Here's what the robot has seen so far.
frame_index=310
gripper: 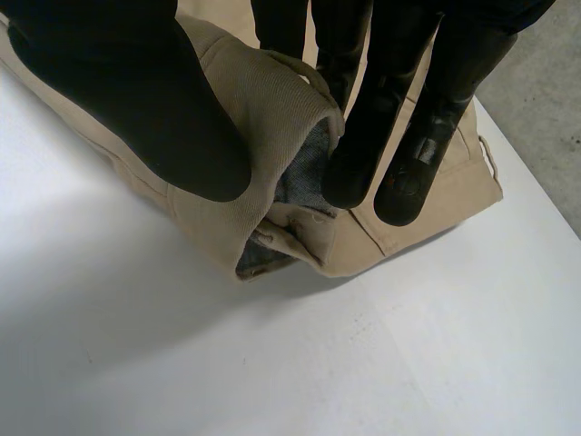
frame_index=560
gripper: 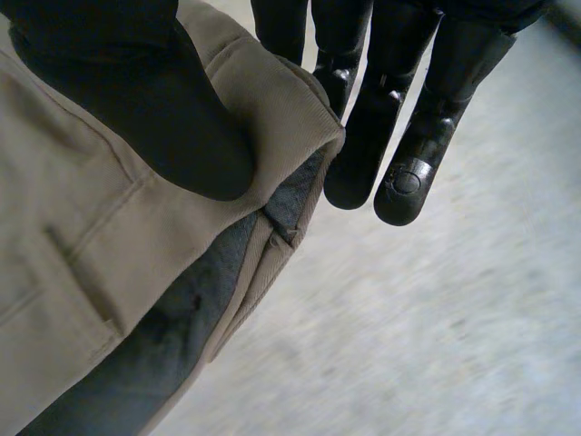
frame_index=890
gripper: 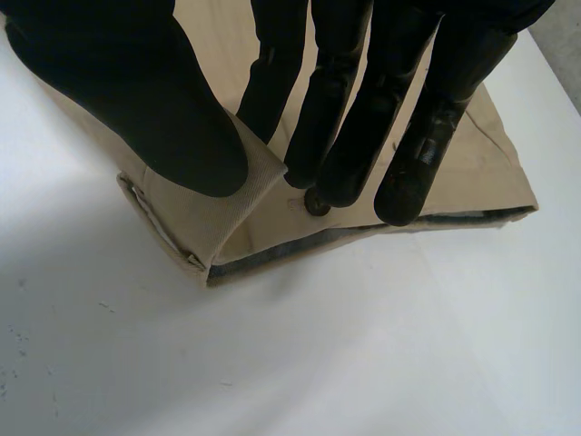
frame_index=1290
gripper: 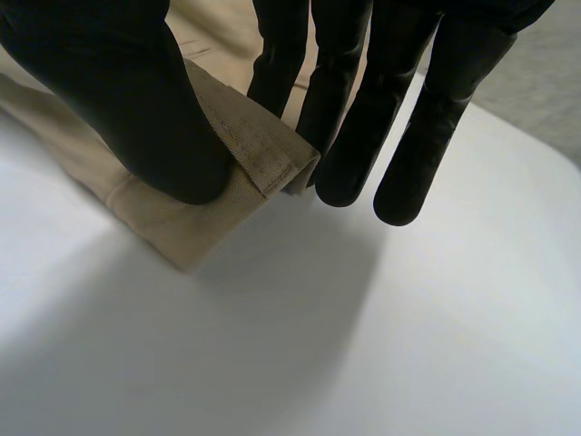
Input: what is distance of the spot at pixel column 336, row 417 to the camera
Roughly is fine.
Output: ~11 centimetres
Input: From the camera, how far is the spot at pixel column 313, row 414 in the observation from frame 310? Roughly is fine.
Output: ~17 centimetres
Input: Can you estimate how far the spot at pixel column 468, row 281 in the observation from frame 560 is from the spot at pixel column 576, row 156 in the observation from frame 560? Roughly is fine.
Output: ~38 centimetres
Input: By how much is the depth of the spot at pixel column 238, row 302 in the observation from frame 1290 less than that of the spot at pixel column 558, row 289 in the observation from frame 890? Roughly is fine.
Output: 22 centimetres
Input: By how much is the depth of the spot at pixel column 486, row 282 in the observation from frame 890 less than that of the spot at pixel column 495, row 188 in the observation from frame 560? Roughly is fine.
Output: 40 centimetres
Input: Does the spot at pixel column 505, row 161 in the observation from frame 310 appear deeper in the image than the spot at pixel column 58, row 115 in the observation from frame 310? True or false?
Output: True
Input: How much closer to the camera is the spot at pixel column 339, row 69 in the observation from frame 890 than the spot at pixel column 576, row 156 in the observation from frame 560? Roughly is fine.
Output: 59 centimetres
